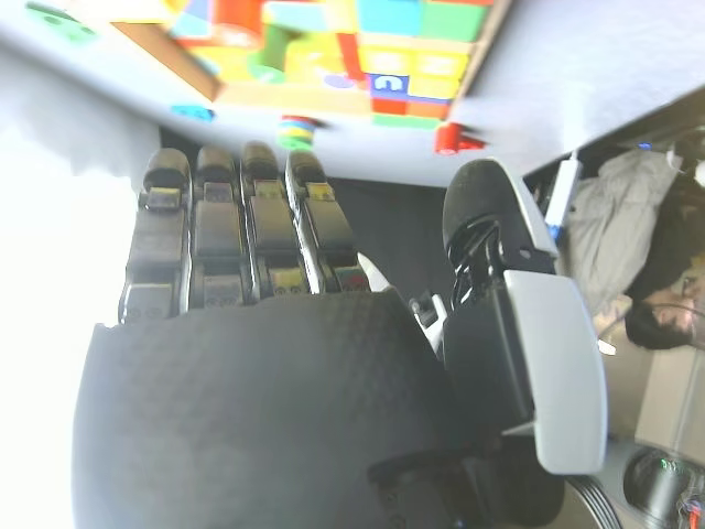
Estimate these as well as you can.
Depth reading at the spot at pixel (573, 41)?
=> 9.5 inches
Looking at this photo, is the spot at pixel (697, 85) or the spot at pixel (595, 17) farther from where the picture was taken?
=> the spot at pixel (697, 85)
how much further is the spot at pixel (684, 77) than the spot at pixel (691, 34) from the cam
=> 2.0 inches
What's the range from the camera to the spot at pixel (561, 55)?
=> 10.3 inches
